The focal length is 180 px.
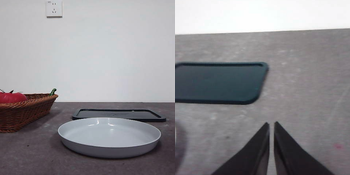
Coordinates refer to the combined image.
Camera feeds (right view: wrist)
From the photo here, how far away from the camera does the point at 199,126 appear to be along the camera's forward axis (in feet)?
0.987

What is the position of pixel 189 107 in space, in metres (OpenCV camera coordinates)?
(-0.138, 0.038, 0.346)

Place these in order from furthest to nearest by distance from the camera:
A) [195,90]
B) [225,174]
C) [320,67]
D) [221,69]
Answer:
[221,69] → [320,67] → [195,90] → [225,174]

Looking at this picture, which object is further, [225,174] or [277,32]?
[277,32]

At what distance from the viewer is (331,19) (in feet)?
2.039

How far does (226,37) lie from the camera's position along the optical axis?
0.684 metres

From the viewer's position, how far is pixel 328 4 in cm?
59.9

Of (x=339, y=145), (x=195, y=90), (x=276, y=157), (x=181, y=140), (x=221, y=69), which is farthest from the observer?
(x=221, y=69)

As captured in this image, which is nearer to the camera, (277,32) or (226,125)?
(226,125)

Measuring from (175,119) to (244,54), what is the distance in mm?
279

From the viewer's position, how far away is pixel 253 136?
0.100 m

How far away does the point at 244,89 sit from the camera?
0.369 m

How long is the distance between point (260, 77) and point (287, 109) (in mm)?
122

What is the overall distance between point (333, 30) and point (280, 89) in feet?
1.322

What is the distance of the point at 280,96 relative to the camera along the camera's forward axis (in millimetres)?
343

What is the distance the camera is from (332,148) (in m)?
0.235

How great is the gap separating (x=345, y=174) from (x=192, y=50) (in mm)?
564

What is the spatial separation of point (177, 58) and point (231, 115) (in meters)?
0.349

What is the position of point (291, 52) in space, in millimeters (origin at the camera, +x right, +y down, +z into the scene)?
(84, -99, 504)

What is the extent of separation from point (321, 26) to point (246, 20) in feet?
0.924

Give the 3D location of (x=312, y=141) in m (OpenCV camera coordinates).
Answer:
(0.070, 0.076, 0.248)

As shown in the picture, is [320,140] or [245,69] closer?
[320,140]

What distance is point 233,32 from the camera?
718 millimetres
